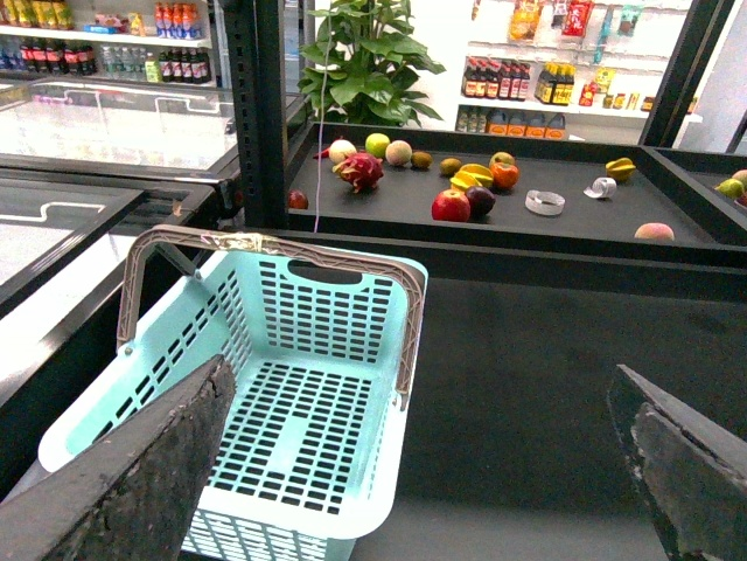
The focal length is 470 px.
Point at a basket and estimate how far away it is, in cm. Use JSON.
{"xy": [320, 353], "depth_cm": 73.5}
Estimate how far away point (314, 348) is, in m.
0.733
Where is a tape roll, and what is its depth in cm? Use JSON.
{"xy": [545, 203], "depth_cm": 131.0}
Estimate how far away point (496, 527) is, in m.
0.521
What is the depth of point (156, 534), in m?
0.074
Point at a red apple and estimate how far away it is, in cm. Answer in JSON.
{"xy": [449, 207], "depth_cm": 116.8}
